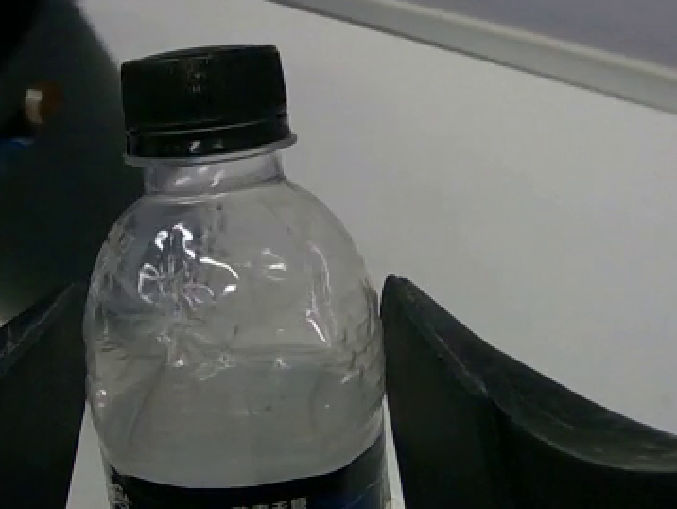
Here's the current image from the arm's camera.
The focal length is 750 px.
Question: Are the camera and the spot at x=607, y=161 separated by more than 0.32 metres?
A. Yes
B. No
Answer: A

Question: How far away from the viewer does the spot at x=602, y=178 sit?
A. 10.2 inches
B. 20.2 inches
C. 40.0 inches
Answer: B

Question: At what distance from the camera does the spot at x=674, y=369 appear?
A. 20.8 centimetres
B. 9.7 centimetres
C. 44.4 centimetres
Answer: C

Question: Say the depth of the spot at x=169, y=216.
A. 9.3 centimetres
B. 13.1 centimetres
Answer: B

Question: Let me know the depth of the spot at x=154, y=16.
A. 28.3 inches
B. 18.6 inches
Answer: A

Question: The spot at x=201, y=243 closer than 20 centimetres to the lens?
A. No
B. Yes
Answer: B

